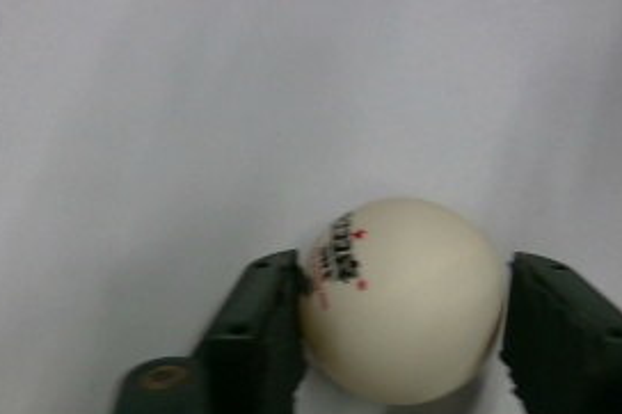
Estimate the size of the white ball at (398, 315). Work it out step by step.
Physical size ≈ 3.7 cm
Endpoints: (384, 400), (418, 200)
Apparent size = √((418 - 384)² + (400 - 200)²) = 203 px
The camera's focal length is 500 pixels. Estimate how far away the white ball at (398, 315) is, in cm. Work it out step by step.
Depth = focal length × physical size / apparent size = 500 × 3.7 / 203 = 9.1 cm
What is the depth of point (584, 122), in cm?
13.2
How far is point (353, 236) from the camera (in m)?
0.089
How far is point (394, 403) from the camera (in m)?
0.090
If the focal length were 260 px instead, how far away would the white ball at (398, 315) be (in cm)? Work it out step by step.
Depth = focal length × physical size / apparent size = 260 × 3.7 / 203 = 4.7 cm
